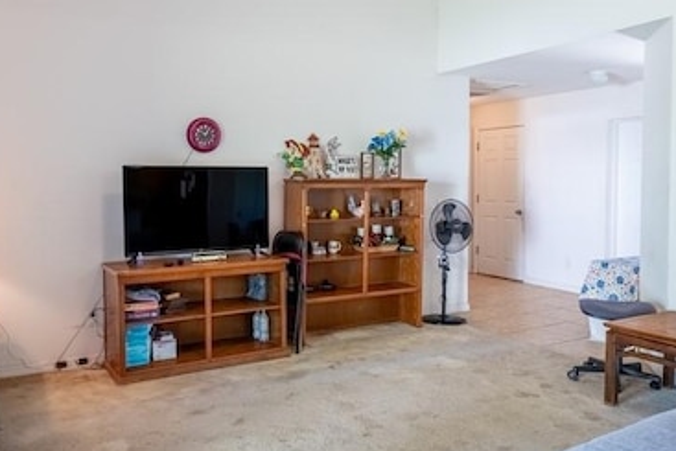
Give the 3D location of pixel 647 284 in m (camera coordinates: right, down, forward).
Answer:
(2.01, 0.39, 4.34)

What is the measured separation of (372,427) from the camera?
3.42m

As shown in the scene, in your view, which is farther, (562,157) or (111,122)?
(562,157)

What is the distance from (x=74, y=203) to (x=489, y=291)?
4.69 m

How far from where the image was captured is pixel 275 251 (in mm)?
5293

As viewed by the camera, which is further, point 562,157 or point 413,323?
point 562,157

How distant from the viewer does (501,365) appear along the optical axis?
14.9 ft

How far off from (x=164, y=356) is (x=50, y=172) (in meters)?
1.42

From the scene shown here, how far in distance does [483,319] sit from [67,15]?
4.09 meters

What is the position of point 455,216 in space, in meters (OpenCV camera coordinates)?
(1.03, -0.07, 5.93)

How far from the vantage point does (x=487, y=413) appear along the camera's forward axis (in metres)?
3.60

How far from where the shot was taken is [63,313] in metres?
4.61

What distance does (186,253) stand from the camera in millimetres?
4844

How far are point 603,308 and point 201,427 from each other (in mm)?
2663

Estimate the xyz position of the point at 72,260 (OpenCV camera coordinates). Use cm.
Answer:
(-179, 24, 463)

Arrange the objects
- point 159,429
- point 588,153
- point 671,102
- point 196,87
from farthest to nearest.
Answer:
point 588,153, point 196,87, point 671,102, point 159,429

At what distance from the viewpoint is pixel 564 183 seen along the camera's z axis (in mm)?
7642

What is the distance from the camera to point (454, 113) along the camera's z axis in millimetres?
6236

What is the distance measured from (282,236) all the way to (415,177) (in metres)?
1.48

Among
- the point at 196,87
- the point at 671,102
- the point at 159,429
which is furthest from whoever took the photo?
the point at 196,87

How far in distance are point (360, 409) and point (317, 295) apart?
179 cm

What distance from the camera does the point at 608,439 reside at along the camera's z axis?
2.06 meters
